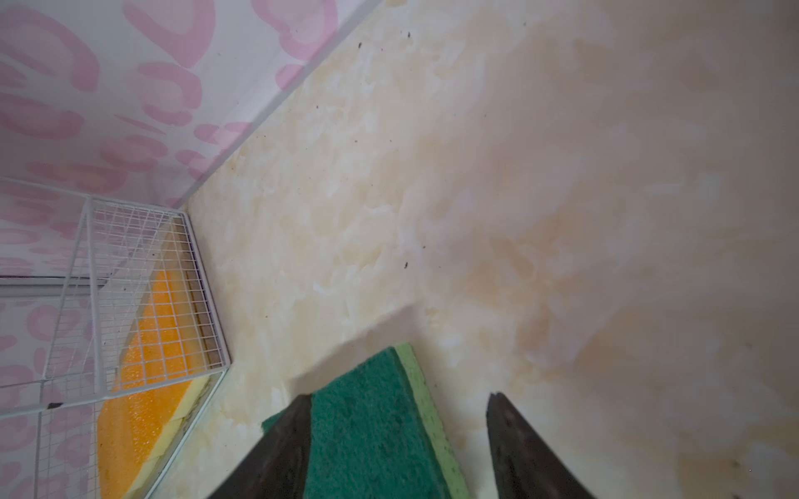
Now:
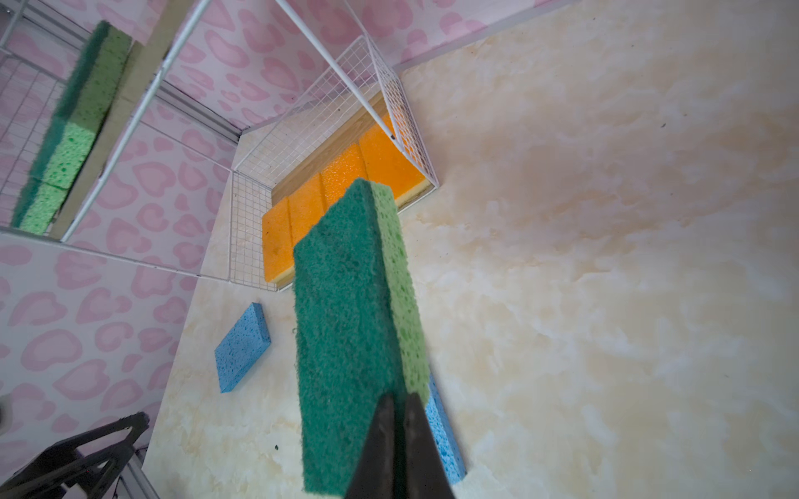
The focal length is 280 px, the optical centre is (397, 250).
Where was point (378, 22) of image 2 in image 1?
[130, 160]
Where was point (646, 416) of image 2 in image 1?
out of view
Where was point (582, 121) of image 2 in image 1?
[331, 261]
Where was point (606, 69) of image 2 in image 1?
[339, 179]
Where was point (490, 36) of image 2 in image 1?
[242, 144]
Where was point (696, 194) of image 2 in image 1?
[460, 388]
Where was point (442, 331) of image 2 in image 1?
out of view
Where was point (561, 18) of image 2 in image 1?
[292, 111]
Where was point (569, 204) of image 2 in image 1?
hidden
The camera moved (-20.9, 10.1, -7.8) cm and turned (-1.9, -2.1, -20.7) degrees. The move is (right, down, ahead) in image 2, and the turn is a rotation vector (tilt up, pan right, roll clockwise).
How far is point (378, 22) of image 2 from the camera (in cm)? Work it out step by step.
Match in image 1: (130, 160)
Lens distortion: small, but non-square pixels can throw off triangulation
Depth ≈ 39.9 cm
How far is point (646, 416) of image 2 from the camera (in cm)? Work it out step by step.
Match in image 1: out of view, so can't triangulate
Depth ≈ 19.2 cm
